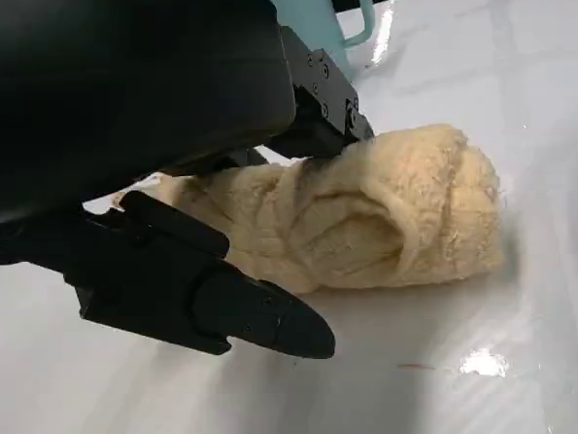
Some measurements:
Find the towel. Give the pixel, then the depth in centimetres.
[373, 217], 12.4 centimeters
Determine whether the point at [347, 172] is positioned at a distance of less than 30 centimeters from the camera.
Yes
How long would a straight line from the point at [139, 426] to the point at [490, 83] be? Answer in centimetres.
About 26.4 centimeters
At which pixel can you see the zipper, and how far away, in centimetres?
Not found
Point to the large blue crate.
Large blue crate not found
